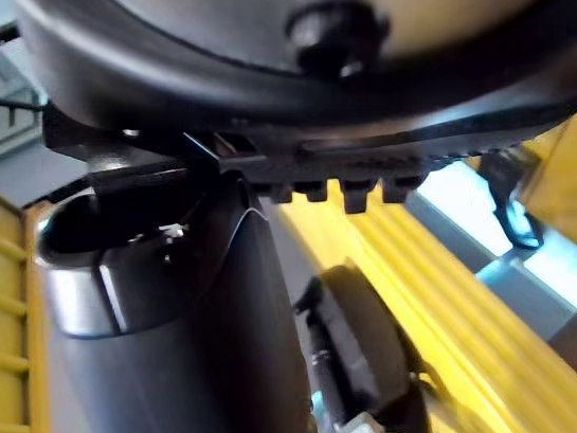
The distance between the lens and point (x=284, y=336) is 7 centimetres.
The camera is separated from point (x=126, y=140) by 7 centimetres.
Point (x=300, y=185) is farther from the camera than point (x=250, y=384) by 3 centimetres.
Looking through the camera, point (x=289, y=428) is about 7 centimetres away.
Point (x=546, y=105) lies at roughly 6 centimetres from the camera.
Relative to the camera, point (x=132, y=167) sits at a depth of 7 centimetres.
